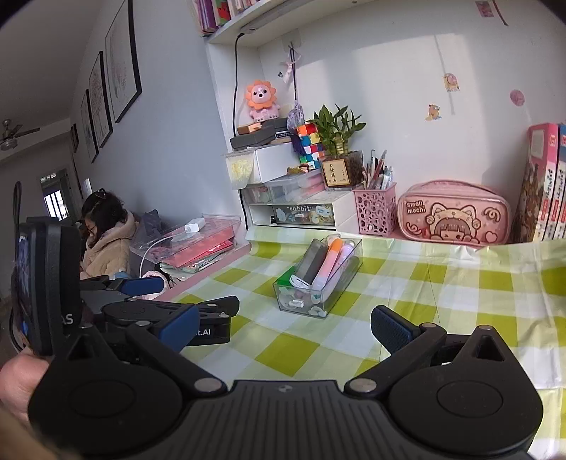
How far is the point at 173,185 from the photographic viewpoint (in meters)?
1.047

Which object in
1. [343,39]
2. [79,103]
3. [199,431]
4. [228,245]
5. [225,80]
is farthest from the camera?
[79,103]

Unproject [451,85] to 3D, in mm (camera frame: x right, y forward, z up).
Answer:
(315, 354, 303)

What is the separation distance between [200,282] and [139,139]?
3.480ft

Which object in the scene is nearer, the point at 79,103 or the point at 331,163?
the point at 331,163

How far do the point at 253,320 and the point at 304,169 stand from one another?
0.322 meters

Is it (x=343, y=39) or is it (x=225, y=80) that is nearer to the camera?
(x=343, y=39)

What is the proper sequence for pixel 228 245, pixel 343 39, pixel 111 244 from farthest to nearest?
pixel 111 244
pixel 228 245
pixel 343 39

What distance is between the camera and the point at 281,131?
571 mm

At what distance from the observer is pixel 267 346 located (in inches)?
11.53

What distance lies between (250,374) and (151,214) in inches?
27.40

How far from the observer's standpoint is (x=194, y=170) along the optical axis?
0.905 metres

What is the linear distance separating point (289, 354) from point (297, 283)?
0.303ft

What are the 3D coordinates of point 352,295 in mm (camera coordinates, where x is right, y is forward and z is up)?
(96, 357, -69)

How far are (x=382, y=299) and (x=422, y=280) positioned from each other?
74mm

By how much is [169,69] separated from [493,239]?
1.121 metres

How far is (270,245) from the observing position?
55.9cm

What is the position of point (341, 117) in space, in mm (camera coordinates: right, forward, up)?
(120, 501, 270)

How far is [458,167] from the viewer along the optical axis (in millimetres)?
418

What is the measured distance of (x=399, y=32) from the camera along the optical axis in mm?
359

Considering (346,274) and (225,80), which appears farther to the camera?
(225,80)

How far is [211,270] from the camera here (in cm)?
53.7

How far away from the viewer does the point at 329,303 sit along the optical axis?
0.328 meters
